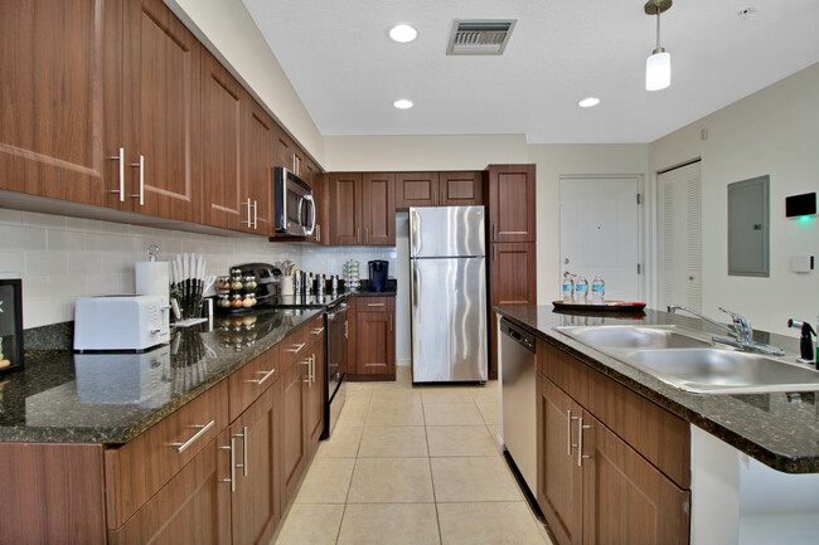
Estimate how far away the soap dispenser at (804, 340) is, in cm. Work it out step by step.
Edge pixels: (799, 320), (813, 363)
Physical size ≈ 13.0 cm
Apparent size = √((813 - 799)² + (363 - 320)²) = 45 px
Focal length ≈ 380 px
Depth = focal length × physical size / apparent size = 380 × 13.0 / 45 = 109.8 cm
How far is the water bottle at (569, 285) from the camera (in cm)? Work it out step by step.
Edge pixels: (568, 271), (567, 302)
Physical size ≈ 19.7 cm
Apparent size = √((568 - 567)² + (302 - 271)²) = 31 px
Depth = focal length × physical size / apparent size = 380 × 19.7 / 31 = 241.5 cm
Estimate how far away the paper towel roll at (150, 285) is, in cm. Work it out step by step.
Edge pixels: (167, 261), (167, 304)
Physical size ≈ 17.0 cm
Apparent size = 304 - 261 = 43 px
Depth = focal length × physical size / apparent size = 380 × 17.0 / 43 = 150.2 cm
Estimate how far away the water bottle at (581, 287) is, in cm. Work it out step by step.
Edge pixels: (581, 275), (580, 303)
Physical size ≈ 17.6 cm
Apparent size = √((581 - 580)² + (303 - 275)²) = 28 px
Depth = focal length × physical size / apparent size = 380 × 17.6 / 28 = 238.9 cm
